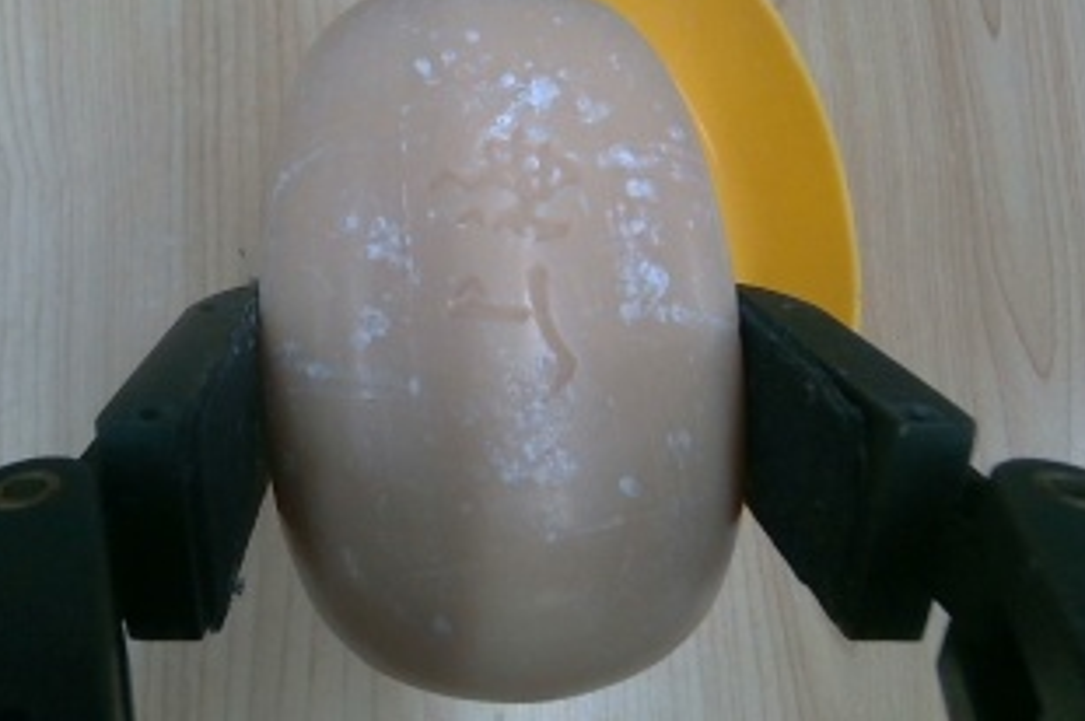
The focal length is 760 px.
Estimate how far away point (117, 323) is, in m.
0.19
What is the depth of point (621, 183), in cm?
7.6
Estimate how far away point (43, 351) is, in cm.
19.1
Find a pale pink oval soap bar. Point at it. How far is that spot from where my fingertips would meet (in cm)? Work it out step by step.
Where the fingertips would meet: at (496, 344), depth ≈ 11.2 cm
Pale pink oval soap bar: at (502, 348), depth ≈ 7.2 cm
Forward = object depth - fingertip depth = 7.2 - 11.2 = -4.0 cm
Right of the fingertips ≈ -0.3 cm
Down from the fingertips ≈ -0.2 cm
Straight-line distance = √(forward² + right² + down²) = √((-4.0)² + (-0.3)² + (-0.2)²) = 4.0 cm
